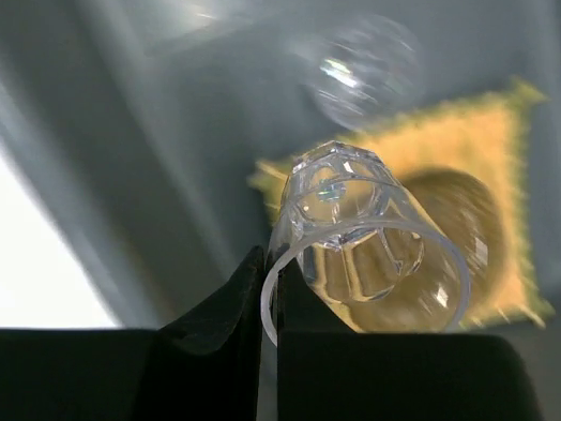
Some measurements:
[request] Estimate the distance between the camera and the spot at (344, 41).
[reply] approx. 294 mm
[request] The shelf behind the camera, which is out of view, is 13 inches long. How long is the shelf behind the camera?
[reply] The shelf behind the camera is 13 inches long.
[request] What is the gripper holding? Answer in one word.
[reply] Cup
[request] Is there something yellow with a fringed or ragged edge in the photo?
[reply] Yes, a yellow piece with a ragged edge lies on the grey surface.
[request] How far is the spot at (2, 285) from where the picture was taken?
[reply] approx. 324 mm
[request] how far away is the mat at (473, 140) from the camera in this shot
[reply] approx. 327 mm
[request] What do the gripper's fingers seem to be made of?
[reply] They seem to be made of black plastic or rubber.
